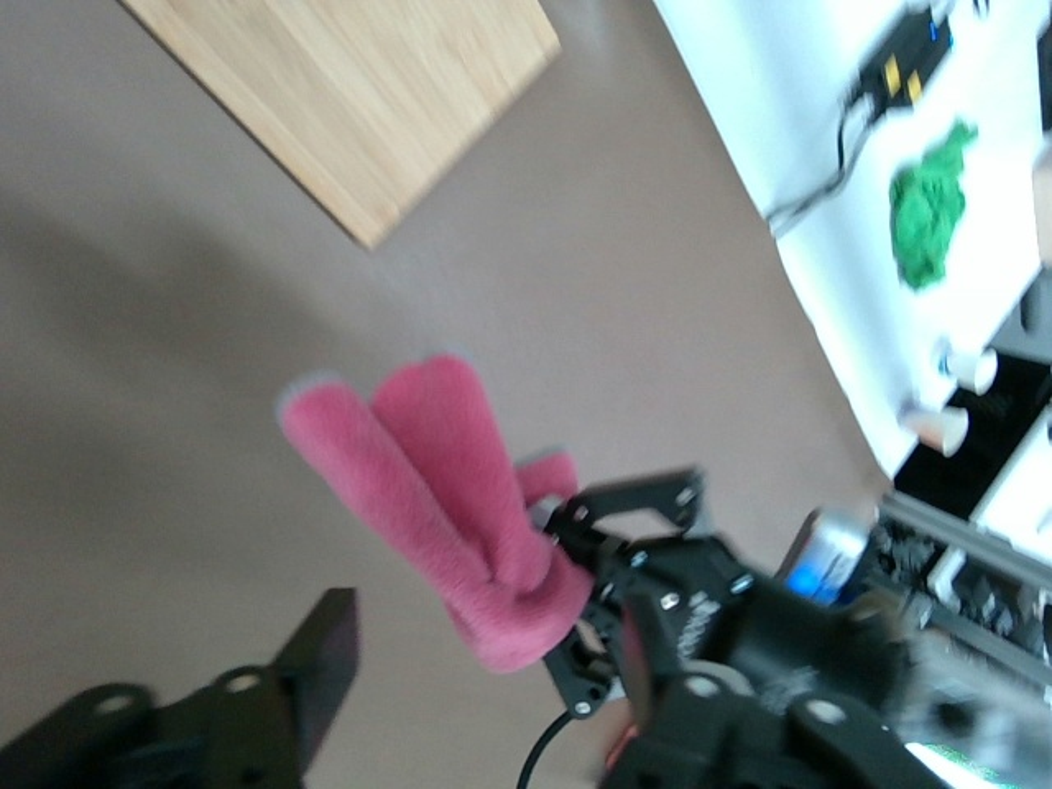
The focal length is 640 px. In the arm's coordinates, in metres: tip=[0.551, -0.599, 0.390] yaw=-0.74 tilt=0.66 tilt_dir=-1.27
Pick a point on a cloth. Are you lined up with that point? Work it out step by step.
Cloth: pixel (441, 495)
Spot straight below the gripper: (403, 539)
Gap right in the picture ≈ 0.021 m
Gap up in the picture ≈ 0.004 m
Picture right, in the arm's axes = (cos(yaw), sin(yaw)) = (cos(-0.74), sin(-0.74)) = (0.738, -0.674)
Picture up, in the arm's axes = (-sin(yaw), cos(yaw)) = (0.674, 0.738)
Move = gap right × picture right + gap up × picture up = 0.021 × (0.738, -0.674) + 0.004 × (0.674, 0.738) = (0.018, -0.011) m
Target = tip + move = (0.551, -0.599) + (0.018, -0.011) = (0.569, -0.610) m
Distance to move = √(0.018² + (-0.011)²) = 0.021 m
Lined up (within 0.02 m)? 0.021 ≥ 0.02, so no
